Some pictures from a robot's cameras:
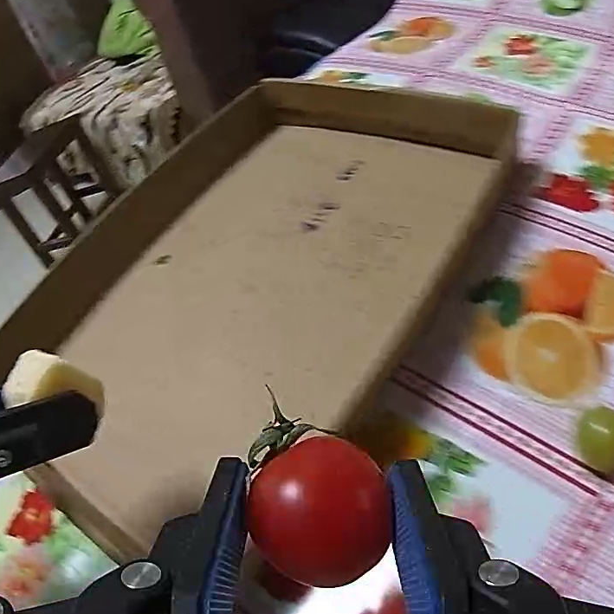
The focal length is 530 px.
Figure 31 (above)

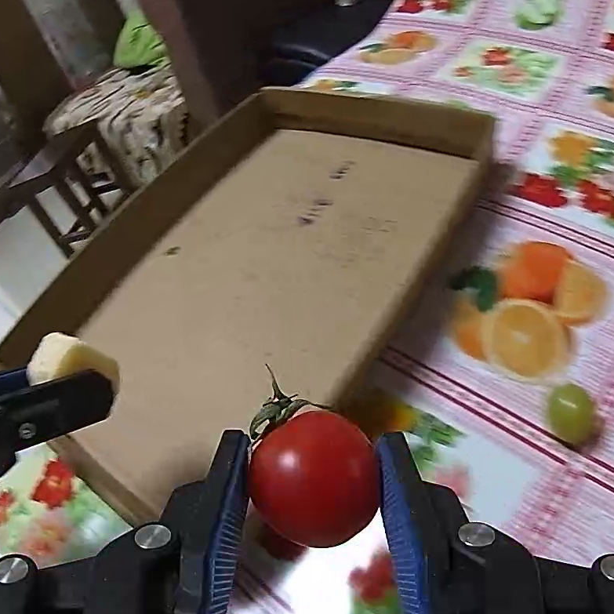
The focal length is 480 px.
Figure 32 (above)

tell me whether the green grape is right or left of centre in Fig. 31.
Right
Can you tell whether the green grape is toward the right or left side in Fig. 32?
Right
